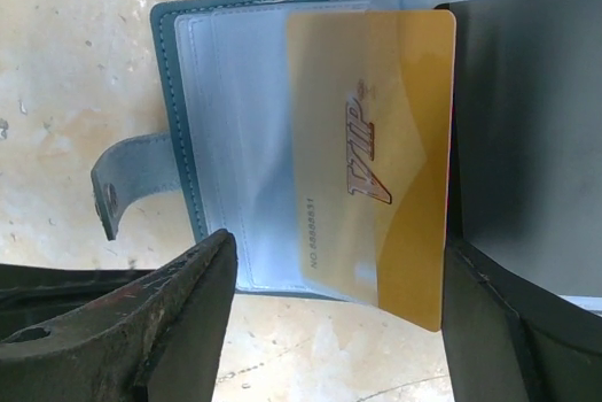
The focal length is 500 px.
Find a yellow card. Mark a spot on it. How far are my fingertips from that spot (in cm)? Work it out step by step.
Where the fingertips would meet: at (335, 238), depth ~ 14.9 cm
Yellow card: at (370, 58), depth ~ 13.1 cm
Forward = object depth - fingertip depth = 13.1 - 14.9 = -1.8 cm
Right of the fingertips ~ 1.0 cm
Down from the fingertips ~ -5.0 cm
Distance = sqrt(forward**2 + right**2 + down**2) = sqrt((-1.8)**2 + 1.0**2 + (-5.0)**2) = 5.4 cm
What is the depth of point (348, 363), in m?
0.190
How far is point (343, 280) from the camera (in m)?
0.155
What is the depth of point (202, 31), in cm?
15.3
